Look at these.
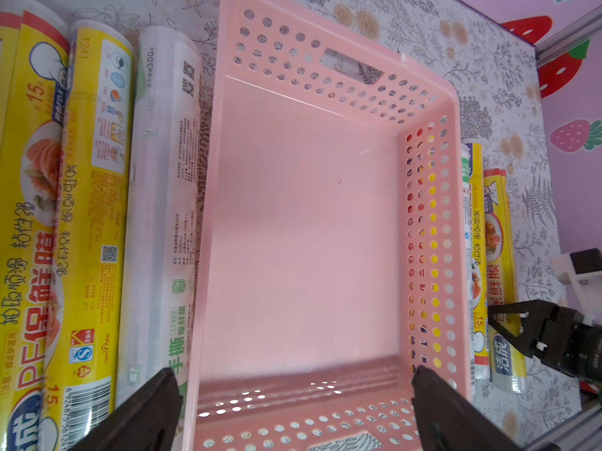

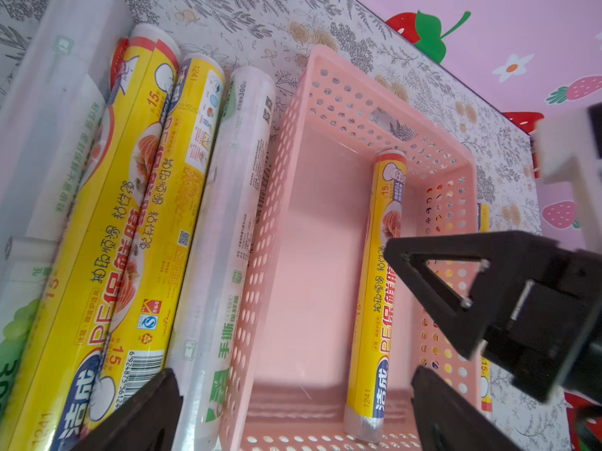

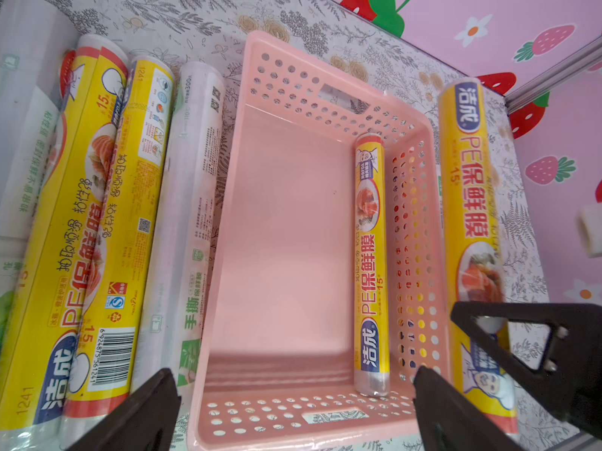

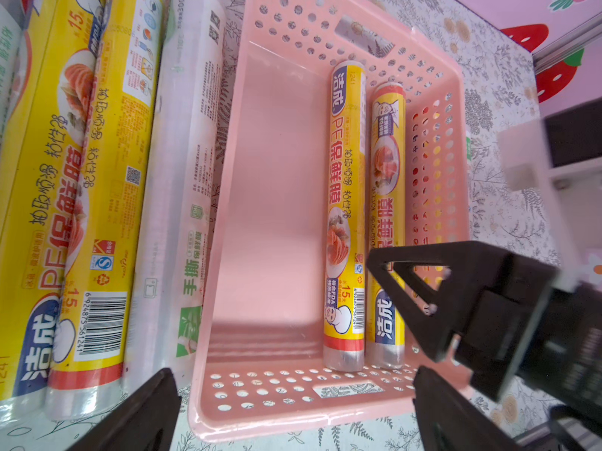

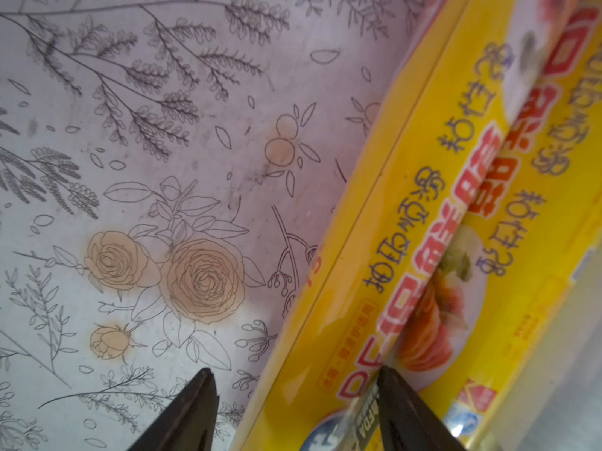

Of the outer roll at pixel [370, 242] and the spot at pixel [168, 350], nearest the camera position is the outer roll at pixel [370, 242].
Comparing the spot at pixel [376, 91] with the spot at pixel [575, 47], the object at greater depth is the spot at pixel [376, 91].
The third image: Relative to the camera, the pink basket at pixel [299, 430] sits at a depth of 19 cm.
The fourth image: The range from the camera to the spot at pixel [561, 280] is 12 cm.
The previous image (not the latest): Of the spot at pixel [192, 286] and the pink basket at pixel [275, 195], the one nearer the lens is the spot at pixel [192, 286].
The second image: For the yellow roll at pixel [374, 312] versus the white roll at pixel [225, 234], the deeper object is the yellow roll.
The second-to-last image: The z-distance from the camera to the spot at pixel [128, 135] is 18 cm.
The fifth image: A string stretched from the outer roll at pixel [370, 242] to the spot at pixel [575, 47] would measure 7 cm.
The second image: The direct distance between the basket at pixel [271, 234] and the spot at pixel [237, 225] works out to 3 cm.
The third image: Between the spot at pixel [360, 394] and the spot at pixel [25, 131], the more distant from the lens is the spot at pixel [360, 394].
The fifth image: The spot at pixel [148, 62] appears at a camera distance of 10 cm.
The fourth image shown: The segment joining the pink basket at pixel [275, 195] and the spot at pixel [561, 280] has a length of 21 cm.
